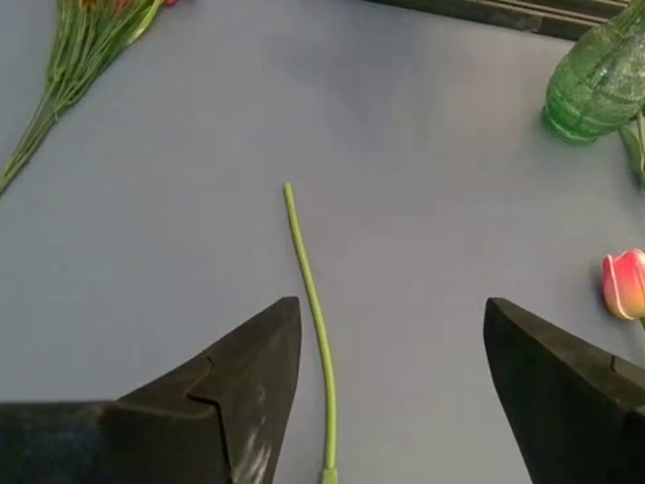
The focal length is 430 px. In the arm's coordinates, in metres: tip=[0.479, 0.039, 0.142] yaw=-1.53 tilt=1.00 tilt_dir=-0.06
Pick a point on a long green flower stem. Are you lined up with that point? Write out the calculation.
Long green flower stem: at (331, 430)
Going straight down, the gripper lands at: (337, 437)
Gap right in the picture ≈ -0.004 m
Gap up in the picture ≈ 0.003 m
Picture right, in the arm's axes = (cos(yaw), sin(yaw)) = (cos(-1.53), sin(-1.53)) = (0.041, -0.999)
Picture up, in the arm's axes = (-sin(yaw), cos(yaw)) = (0.999, 0.041)
Move = gap right × picture right + gap up × picture up = -0.004 × (0.041, -0.999) + 0.003 × (0.999, 0.041) = (0.003, 0.004) m
Target = tip + move = (0.479, 0.039) + (0.003, 0.004) = (0.482, 0.043) m
Distance to move = √(0.003² + 0.004²) = 0.005 m
Lined up (within 0.02 m)? 0.005 < 0.02, so yes
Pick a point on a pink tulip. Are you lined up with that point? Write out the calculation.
Pink tulip: at (633, 283)
Going straight down, the gripper lands at: (337, 437)
Gap right in the picture ≈ 0.184 m
Gap up in the picture ≈ 0.092 m
Picture right, in the arm's axes = (cos(yaw), sin(yaw)) = (cos(-1.53), sin(-1.53)) = (0.041, -0.999)
Picture up, in the arm's axes = (-sin(yaw), cos(yaw)) = (0.999, 0.041)
Move = gap right × picture right + gap up × picture up = 0.184 × (0.041, -0.999) + 0.092 × (0.999, 0.041) = (0.099, -0.180) m
Target = tip + move = (0.479, 0.039) + (0.099, -0.180) = (0.578, -0.141) m
Distance to move = √(0.099² + (-0.180)²) = 0.205 m
Lined up (within 0.02 m)? 0.205 ≥ 0.02, so no
